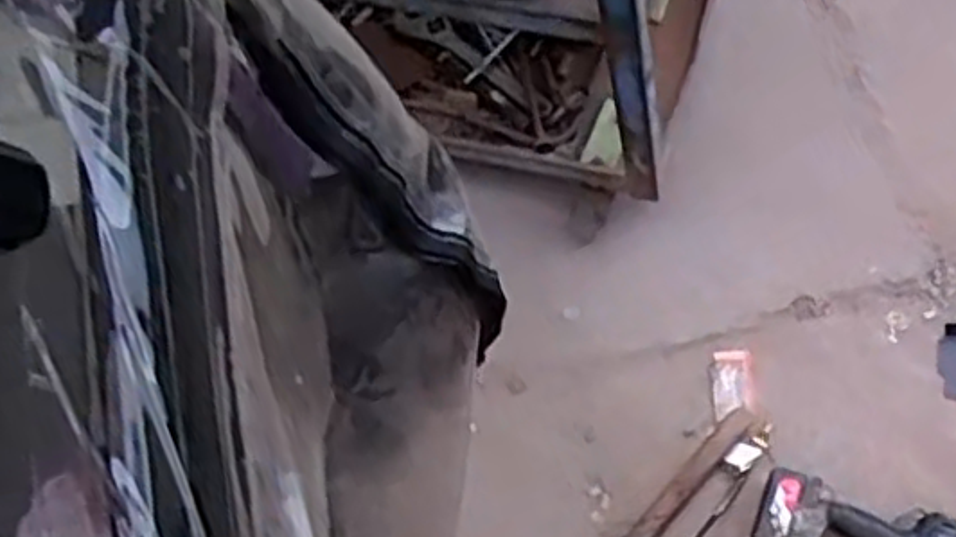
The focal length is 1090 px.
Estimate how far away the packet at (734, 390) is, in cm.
137.5
